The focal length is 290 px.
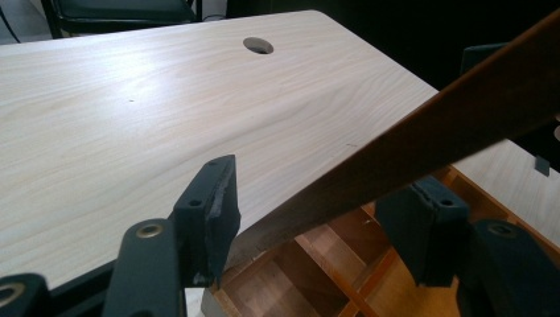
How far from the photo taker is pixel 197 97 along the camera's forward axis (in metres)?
0.34

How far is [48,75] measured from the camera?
0.971ft

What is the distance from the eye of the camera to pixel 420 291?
0.25 meters

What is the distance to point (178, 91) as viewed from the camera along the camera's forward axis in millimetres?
334

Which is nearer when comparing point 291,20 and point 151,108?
point 151,108

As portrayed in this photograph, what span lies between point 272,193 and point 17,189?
0.660ft

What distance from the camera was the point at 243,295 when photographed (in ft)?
0.68

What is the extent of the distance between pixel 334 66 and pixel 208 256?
1.496 ft

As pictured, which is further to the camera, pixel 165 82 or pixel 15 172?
pixel 165 82

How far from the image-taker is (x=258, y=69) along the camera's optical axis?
41.1cm

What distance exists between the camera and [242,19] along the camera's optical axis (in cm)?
49.9

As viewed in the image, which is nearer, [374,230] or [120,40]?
[374,230]

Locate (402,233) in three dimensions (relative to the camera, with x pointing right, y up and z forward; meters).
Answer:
(0.036, -0.022, 0.084)

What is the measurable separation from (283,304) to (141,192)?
14.6 cm

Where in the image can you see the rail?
[462,112]

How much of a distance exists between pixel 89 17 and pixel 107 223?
0.84 metres

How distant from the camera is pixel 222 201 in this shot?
82 millimetres

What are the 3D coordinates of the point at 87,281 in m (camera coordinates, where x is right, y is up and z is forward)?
(-0.041, -0.026, 0.061)
